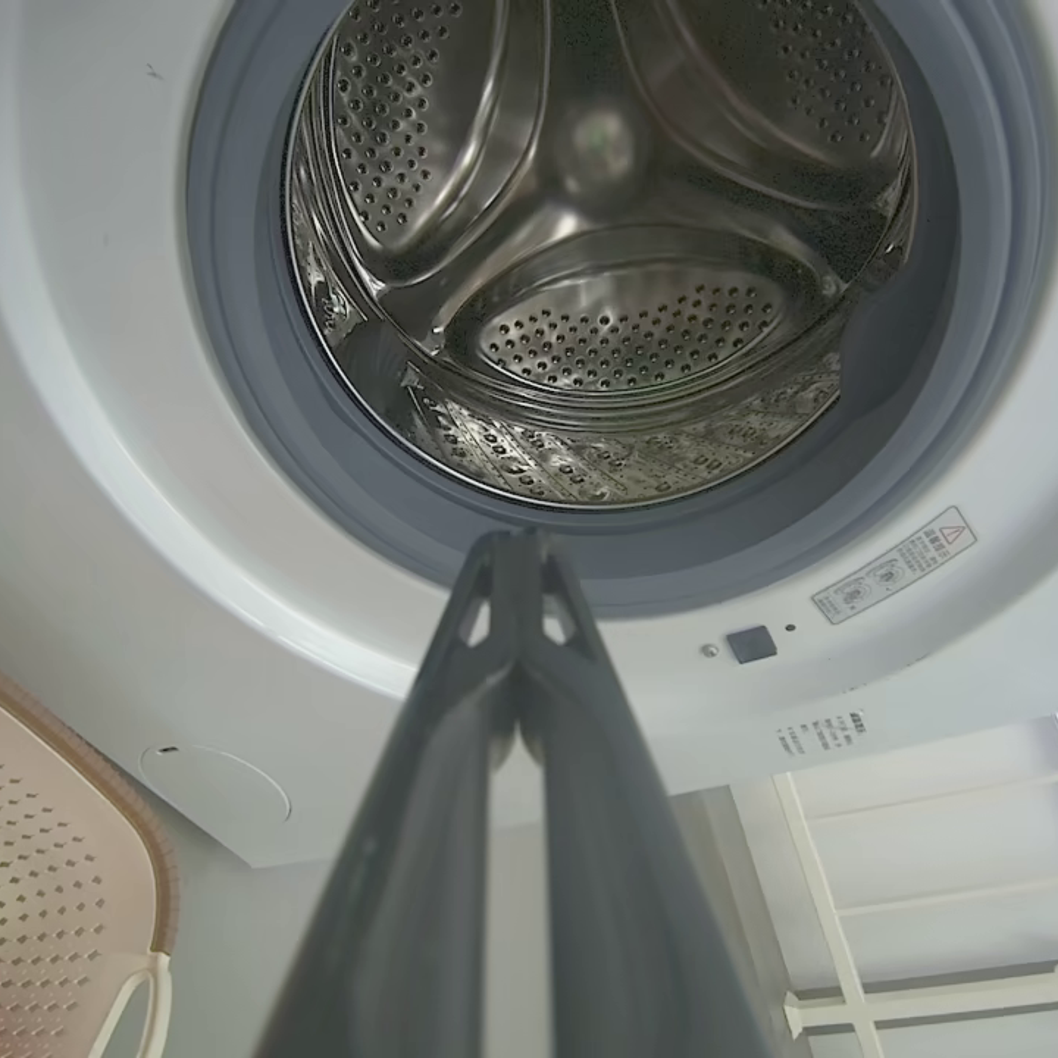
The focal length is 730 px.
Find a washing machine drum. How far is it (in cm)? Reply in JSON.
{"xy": [609, 203], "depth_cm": 63.2}
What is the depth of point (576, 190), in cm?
62.9
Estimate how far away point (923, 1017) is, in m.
2.023
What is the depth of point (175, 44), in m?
0.261
